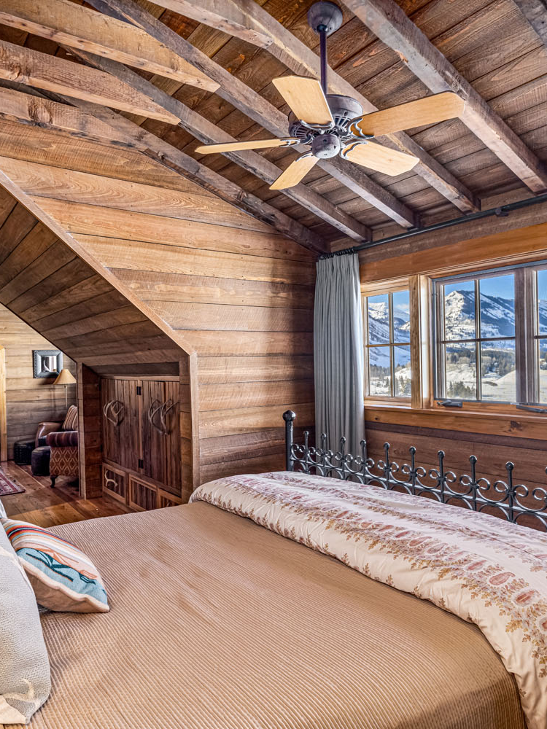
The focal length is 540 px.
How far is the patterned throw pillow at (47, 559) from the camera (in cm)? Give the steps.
Edges: (0, 519), (109, 610)
Actual size ≈ 34.6 cm
Apparent size = √((109 - 0)² + (610 - 519)²) = 142 px
Distance = focal length × actual size / apparent size = 540 × 34.6 / 142 = 131.6 cm
